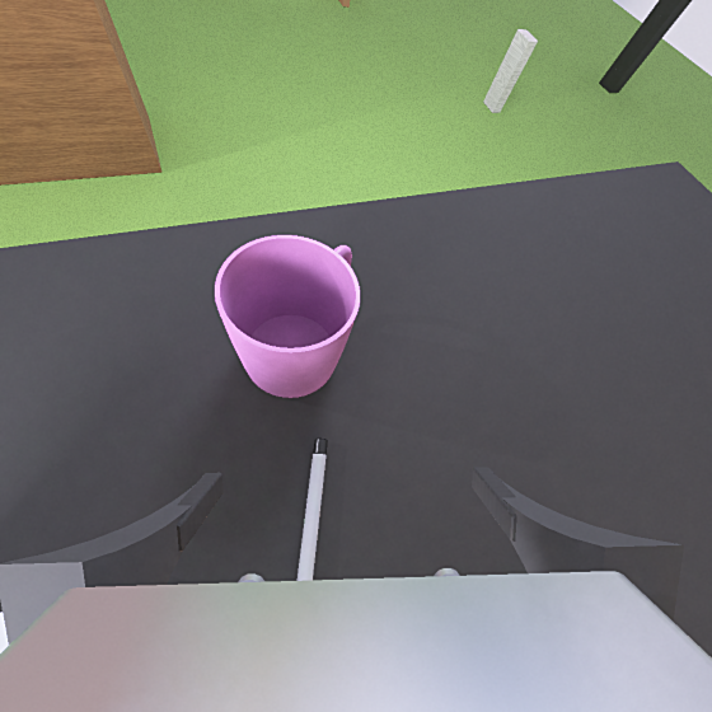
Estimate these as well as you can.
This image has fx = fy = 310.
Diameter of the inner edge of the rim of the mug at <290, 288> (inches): 3.6
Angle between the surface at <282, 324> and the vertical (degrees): 90
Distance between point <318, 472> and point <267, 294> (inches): 6.4
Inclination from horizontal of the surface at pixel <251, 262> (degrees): 90
